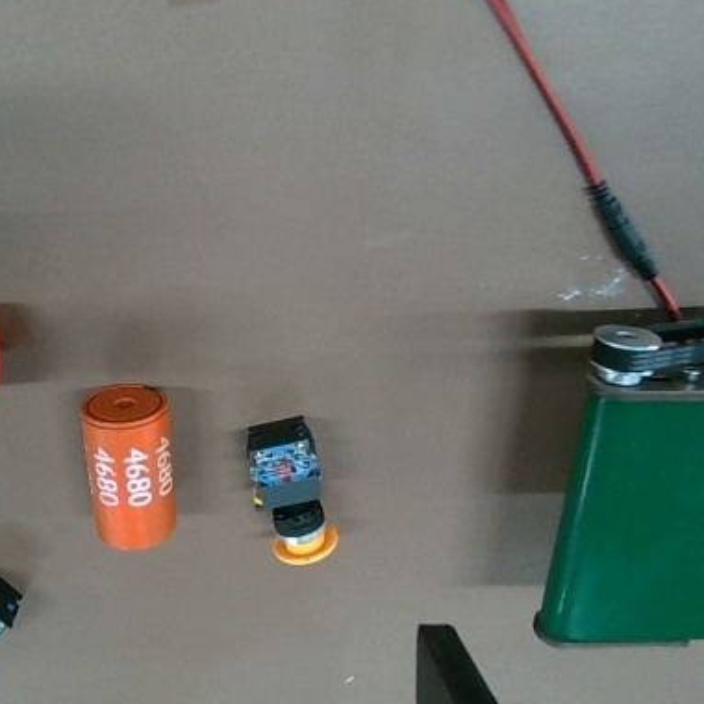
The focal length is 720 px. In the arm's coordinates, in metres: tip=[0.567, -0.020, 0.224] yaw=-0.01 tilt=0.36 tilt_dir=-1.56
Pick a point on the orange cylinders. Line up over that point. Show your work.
Orange cylinders: pixel (128, 467)
Where the gripper would land: (229, 295)
Gap right in the image ~ -0.053 m
Gap up in the image ~ -0.076 m
Image right, in the arm's axes = (cos(yaw), sin(yaw)) = (cos(-0.01), sin(-0.01)) = (1.000, -0.010)
Image up, in the arm's axes = (-sin(yaw), cos(yaw)) = (0.010, 1.000)
Move = gap right * image right + gap up * image up = -0.053 * (1.000, -0.010) + (-0.076) * (0.010, 1.000) = (-0.054, -0.075) m
Goal = tip + move = (0.567, -0.020) + (-0.054, -0.075) = (0.513, -0.095) m
Distance to move = sqrt((-0.054)**2 + (-0.075)**2) = 0.092 m
Lined up before moving (within 0.02 m)? 0.092 >= 0.02, so no
